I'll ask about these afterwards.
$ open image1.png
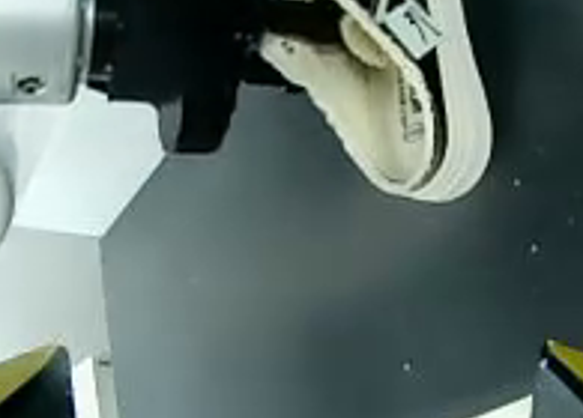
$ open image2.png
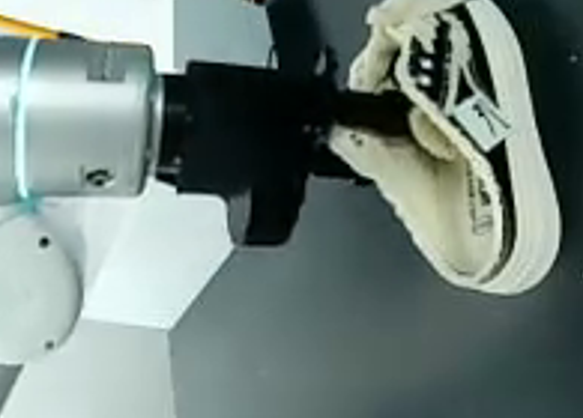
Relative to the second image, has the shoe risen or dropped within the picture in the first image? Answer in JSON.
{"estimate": "risen"}
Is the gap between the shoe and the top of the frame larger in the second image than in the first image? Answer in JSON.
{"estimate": "yes"}
